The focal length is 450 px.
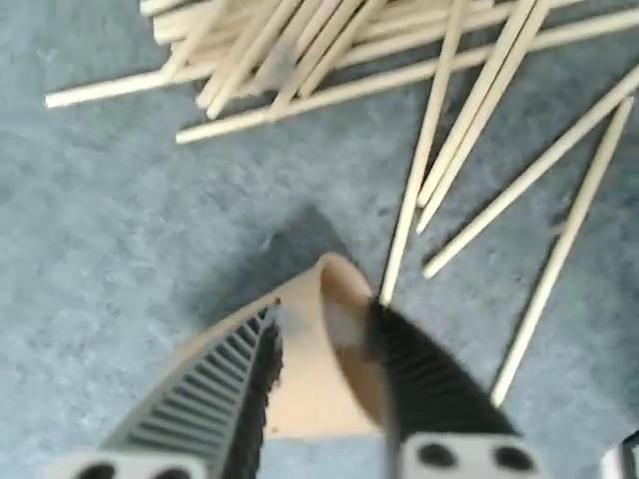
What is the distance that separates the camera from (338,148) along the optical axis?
202 millimetres

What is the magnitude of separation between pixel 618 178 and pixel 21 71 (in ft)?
0.886

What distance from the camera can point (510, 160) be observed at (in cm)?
19.7

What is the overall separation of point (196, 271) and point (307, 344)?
93 millimetres

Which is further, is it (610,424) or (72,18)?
(610,424)

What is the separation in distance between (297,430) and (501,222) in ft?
0.417

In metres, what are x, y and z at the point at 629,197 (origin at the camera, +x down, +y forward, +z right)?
(-0.019, 0.197, 0.136)

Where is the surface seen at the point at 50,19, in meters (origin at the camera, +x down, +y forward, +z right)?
(-0.097, 0.197, -0.117)

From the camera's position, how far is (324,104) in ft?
0.639

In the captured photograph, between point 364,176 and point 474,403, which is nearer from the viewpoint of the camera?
point 474,403

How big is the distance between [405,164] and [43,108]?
17.0 centimetres

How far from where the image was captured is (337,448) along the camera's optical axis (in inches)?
10.20

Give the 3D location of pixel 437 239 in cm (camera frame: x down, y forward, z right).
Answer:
(0.0, 21.2, 5.7)

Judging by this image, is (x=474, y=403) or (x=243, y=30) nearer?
(x=474, y=403)

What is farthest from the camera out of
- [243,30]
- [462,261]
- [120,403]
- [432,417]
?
[120,403]

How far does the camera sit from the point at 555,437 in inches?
9.49

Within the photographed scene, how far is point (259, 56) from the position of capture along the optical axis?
184 millimetres

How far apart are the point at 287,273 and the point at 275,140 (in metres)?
0.066

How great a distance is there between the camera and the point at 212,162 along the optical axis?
0.691 feet

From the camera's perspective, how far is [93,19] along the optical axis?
19.5 centimetres

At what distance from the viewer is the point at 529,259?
0.691ft

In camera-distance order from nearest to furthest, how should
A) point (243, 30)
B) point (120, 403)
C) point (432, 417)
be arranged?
point (432, 417)
point (243, 30)
point (120, 403)

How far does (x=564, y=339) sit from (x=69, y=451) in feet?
0.971
